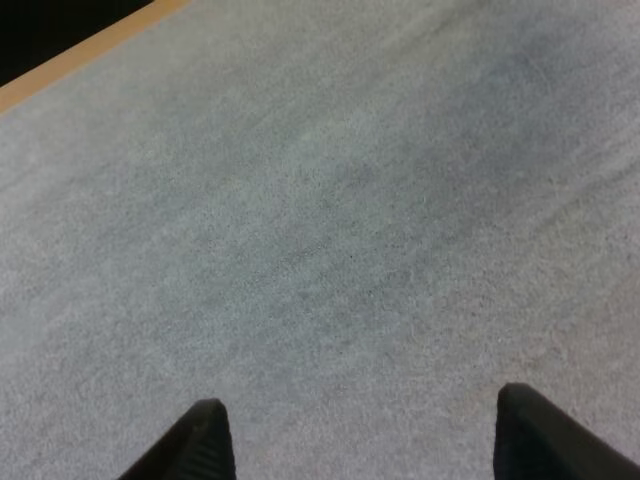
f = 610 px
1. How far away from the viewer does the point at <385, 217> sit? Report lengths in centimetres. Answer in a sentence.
From the viewpoint of this photo, the point at <385, 217> is 47.4 cm away.
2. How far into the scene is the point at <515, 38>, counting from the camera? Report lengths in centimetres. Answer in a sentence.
Seen from the camera, the point at <515, 38> lies at a depth of 55.6 cm.
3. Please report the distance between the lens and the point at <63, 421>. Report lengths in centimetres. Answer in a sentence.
The point at <63, 421> is at a depth of 42.0 cm.
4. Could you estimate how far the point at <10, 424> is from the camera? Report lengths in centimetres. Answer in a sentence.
In camera coordinates, the point at <10, 424> has a depth of 42.4 cm.
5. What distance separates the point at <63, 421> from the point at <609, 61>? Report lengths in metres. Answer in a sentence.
Measured point to point, the point at <63, 421> and the point at <609, 61> are 0.518 m apart.
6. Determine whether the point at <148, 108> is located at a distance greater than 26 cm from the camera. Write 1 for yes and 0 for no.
1
